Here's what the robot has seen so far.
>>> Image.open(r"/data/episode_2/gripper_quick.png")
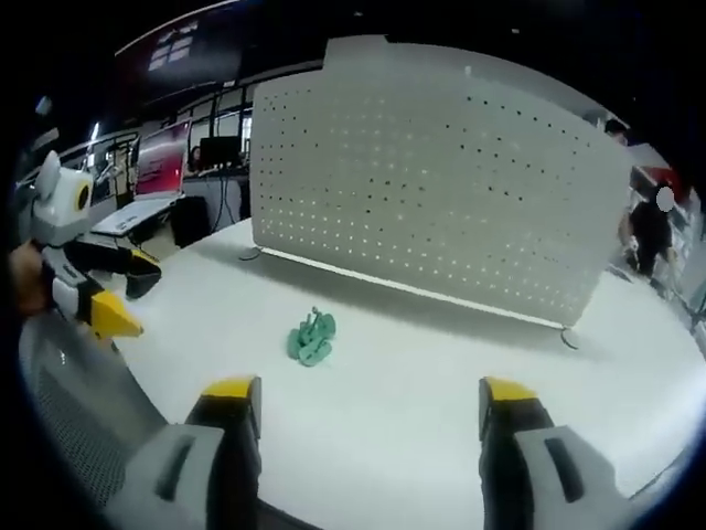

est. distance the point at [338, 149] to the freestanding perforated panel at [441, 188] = 17.6 centimetres
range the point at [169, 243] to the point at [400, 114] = 303.7 centimetres
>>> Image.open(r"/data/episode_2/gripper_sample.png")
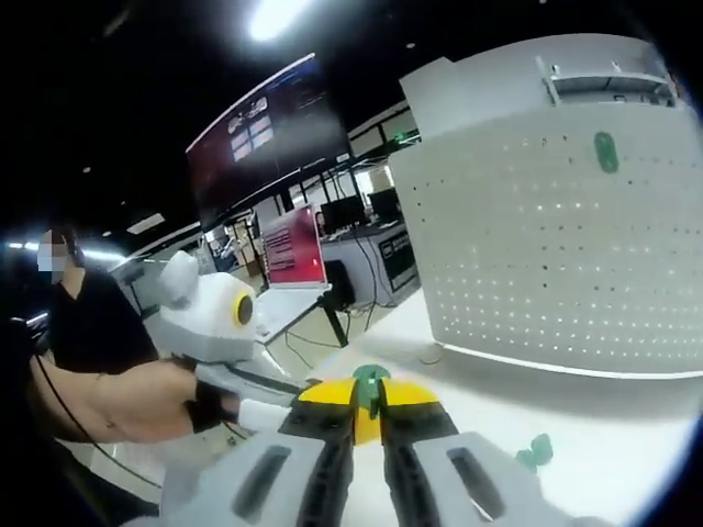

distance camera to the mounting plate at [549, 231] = 21.2 centimetres
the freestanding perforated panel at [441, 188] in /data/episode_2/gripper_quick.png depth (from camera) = 31.7 centimetres
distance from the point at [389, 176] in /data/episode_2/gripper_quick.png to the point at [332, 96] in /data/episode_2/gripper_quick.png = 17.0 centimetres
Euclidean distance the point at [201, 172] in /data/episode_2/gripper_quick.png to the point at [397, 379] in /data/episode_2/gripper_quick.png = 313.9 centimetres
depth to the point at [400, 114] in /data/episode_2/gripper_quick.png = 28.4 centimetres
